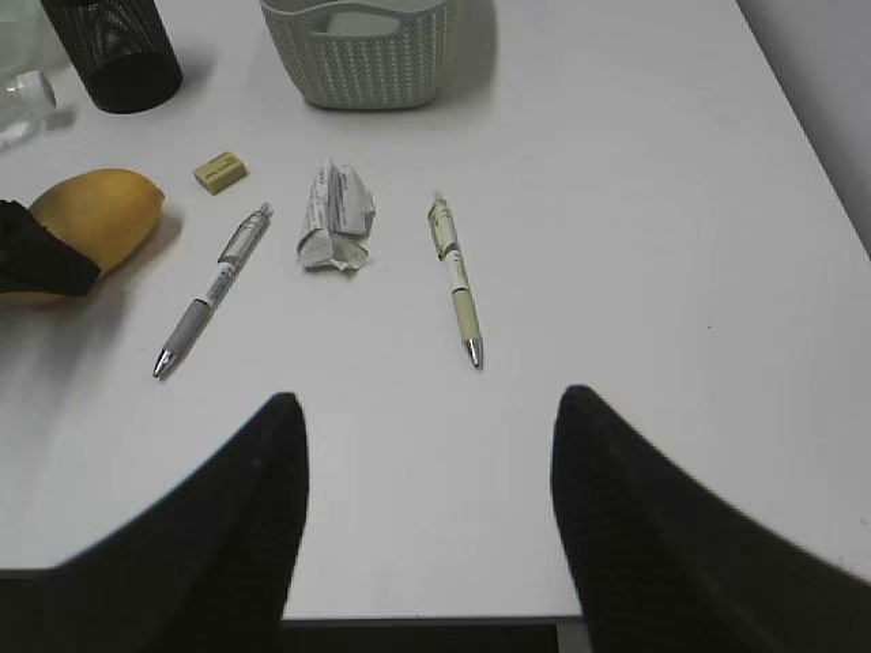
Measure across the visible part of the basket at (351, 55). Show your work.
Actual size ~ 12.8 cm
Edges: (279, 55), (449, 55)
Apparent size = 449 - 279 = 170 px
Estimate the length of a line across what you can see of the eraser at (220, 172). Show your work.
Actual size ~ 3.3 cm
Edges: (201, 184), (239, 161)
Apparent size = sqrt((239 - 201)**2 + (184 - 161)**2) = 44 px
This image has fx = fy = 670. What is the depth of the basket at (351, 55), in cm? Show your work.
Depth = focal length * actual size / apparent size = 670 * 12.8 / 170 = 50.4 cm
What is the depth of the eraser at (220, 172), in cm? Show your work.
Depth = focal length * actual size / apparent size = 670 * 3.3 / 44 = 50.2 cm
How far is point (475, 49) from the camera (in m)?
0.59
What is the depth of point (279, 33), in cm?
48.6
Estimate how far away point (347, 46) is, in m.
0.48
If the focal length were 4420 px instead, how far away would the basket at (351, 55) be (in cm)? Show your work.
Depth = focal length * actual size / apparent size = 4420 * 12.8 / 170 = 332.8 cm
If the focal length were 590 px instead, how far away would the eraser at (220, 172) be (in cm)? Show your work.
Depth = focal length * actual size / apparent size = 590 * 3.3 / 44 = 44.2 cm
